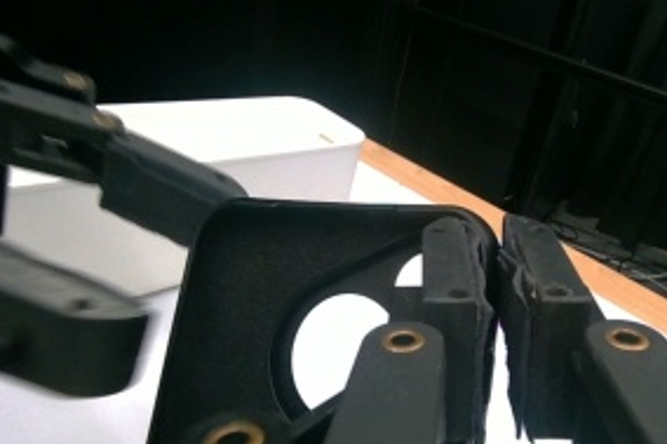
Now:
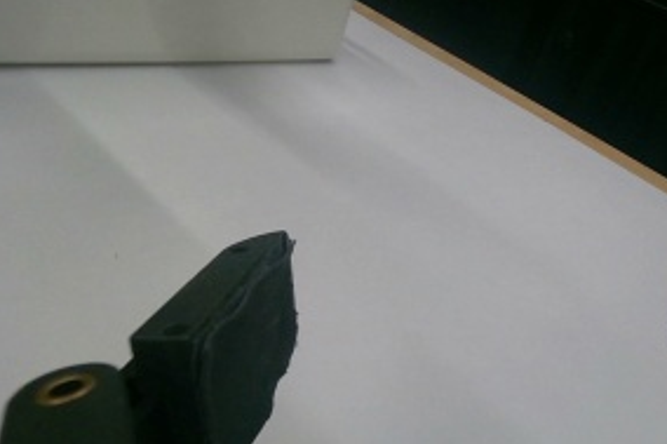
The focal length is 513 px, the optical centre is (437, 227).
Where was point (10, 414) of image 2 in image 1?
on the gripper
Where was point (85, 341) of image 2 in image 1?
out of view
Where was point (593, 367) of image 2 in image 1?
out of view
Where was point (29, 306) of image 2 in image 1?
out of view
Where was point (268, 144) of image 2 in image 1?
hidden
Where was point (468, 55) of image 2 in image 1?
[475, 139]
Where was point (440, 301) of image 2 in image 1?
out of view
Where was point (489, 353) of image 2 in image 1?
out of view
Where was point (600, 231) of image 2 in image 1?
hidden
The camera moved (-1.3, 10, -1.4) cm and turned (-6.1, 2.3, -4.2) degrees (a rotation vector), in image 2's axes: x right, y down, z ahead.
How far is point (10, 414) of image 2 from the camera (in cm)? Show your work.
Same point in image 1: it moves with the camera, so can't triangulate
Depth ≈ 5.5 cm
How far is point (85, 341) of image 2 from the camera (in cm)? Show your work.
Same point in image 1: out of view, so can't triangulate
Depth ≈ 16.9 cm
